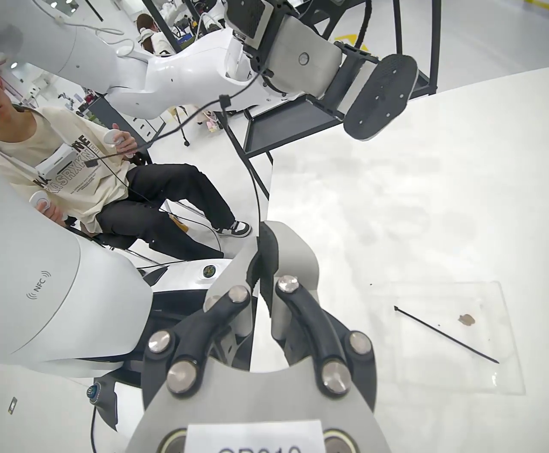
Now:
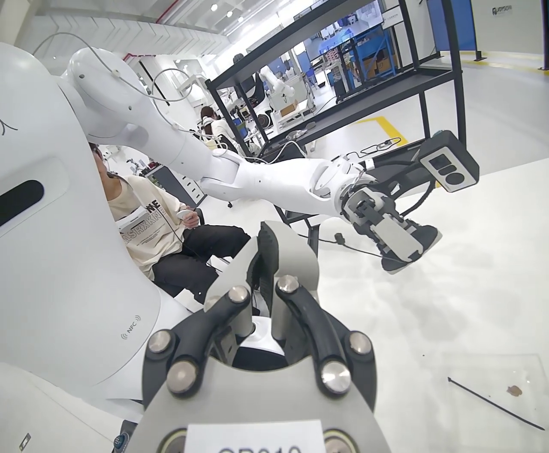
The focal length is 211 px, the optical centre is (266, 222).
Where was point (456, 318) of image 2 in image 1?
[408, 244]
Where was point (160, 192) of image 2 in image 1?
[88, 124]
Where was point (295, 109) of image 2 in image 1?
hidden
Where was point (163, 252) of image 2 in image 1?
[105, 200]
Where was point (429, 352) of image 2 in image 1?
[377, 281]
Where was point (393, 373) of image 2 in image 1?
[338, 304]
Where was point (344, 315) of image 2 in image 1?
hidden
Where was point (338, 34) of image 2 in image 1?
out of view
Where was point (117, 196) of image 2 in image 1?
[32, 134]
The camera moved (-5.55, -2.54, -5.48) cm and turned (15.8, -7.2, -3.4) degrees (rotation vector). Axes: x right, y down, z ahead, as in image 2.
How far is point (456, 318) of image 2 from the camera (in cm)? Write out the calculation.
Same point in image 1: (408, 244)
Lens distortion: too large to triangulate
Depth by eye ≈ 26.9 cm
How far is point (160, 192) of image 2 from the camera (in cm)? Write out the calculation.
Same point in image 1: (88, 124)
Lens distortion: too large to triangulate
Depth by eye ≈ 93.9 cm
